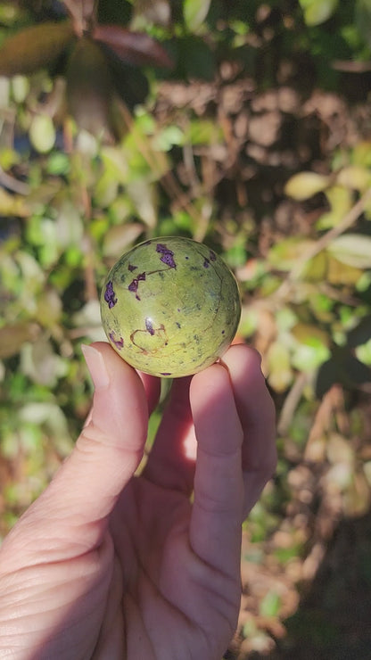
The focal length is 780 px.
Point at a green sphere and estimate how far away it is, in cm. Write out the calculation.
Position in the image: (170, 306)
Endpoints: (144, 243), (197, 370)
Size in the image = sqrt((197 - 144)**2 + (370 - 243)**2) = 138 px
Real size ~ 4.1 cm
Distance = focal length * real size / size in the image = 780 * 4.1 / 138 = 23.2 cm
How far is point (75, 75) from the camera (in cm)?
22.8
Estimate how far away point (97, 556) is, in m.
0.25
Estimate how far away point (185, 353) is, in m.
0.23
